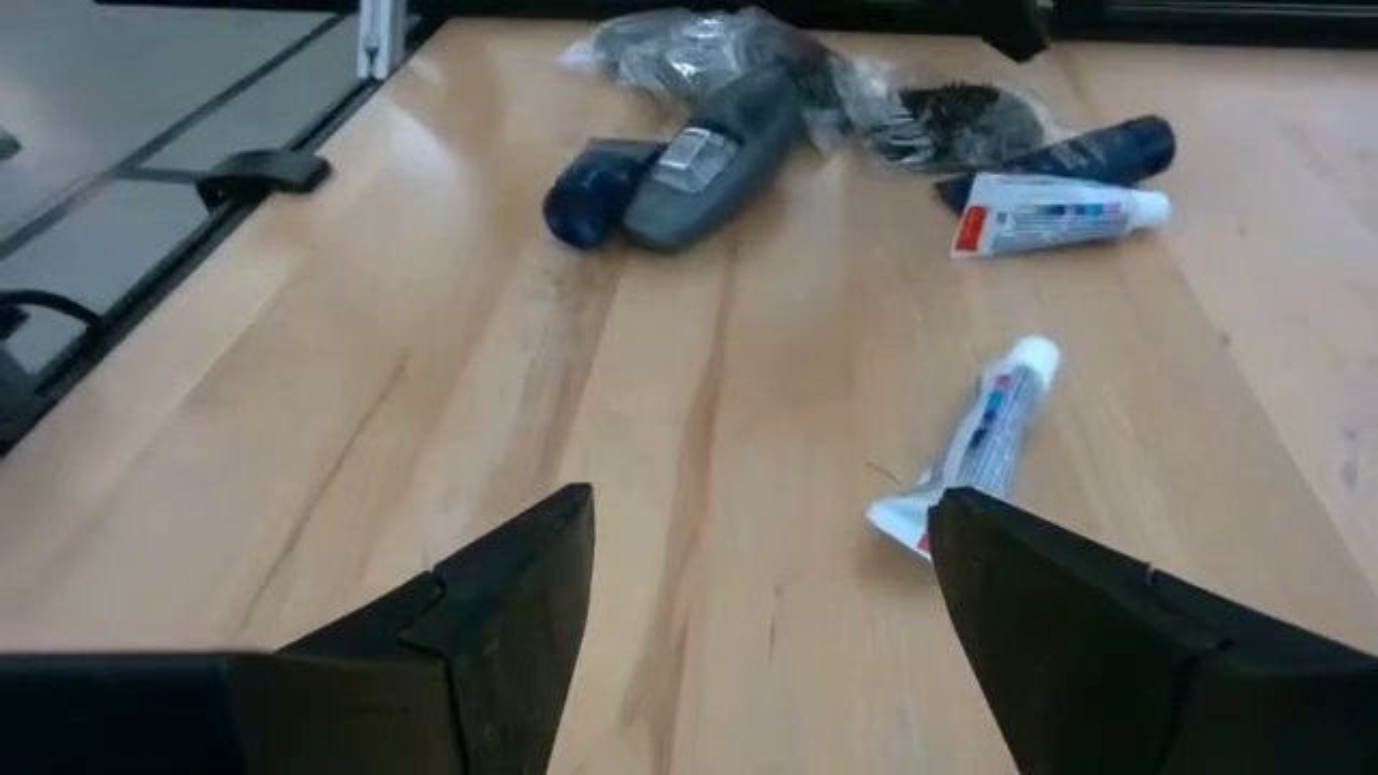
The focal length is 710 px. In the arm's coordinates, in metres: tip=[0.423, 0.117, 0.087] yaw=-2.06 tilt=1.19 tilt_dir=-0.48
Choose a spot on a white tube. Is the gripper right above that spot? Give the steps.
White tube: pixel (1030, 212)
Where the gripper would land: (750, 738)
Offset right in the image ≈ 0.128 m
Offset up in the image ≈ 0.202 m
Image right, in the arm's axes = (cos(yaw), sin(yaw)) = (cos(-2.06), sin(-2.06)) = (-0.470, -0.883)
Image up, in the arm's axes = (-sin(yaw), cos(yaw)) = (0.883, -0.470)
Move = offset right · image right + offset up · image up = 0.128 · (-0.470, -0.883) + 0.202 · (0.883, -0.470) = (0.118, -0.208) m
Target = tip + move = (0.423, 0.117) + (0.118, -0.208) = (0.541, -0.091) m
Length of the move = √(0.118² + (-0.208)²) = 0.239 m
Lined up (within 0.02 m)? 0.239 ≥ 0.02, so no
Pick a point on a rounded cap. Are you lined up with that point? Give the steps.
Rounded cap: pixel (1036, 354)
Where the gripper would land: (750, 738)
Offset right in the image ≈ 0.102 m
Offset up in the image ≈ 0.117 m
Image right, in the arm's axes = (cos(yaw), sin(yaw)) = (cos(-2.06), sin(-2.06)) = (-0.470, -0.883)
Image up, in the arm's axes = (-sin(yaw), cos(yaw)) = (0.883, -0.470)
Move = offset right · image right + offset up · image up = 0.102 · (-0.470, -0.883) + 0.117 · (0.883, -0.470) = (0.055, -0.145) m
Target = tip + move = (0.423, 0.117) + (0.055, -0.145) = (0.478, -0.028) m
Length of the move = √(0.055² + (-0.145)²) = 0.155 m
Lined up (within 0.02 m)? 0.155 ≥ 0.02, so no
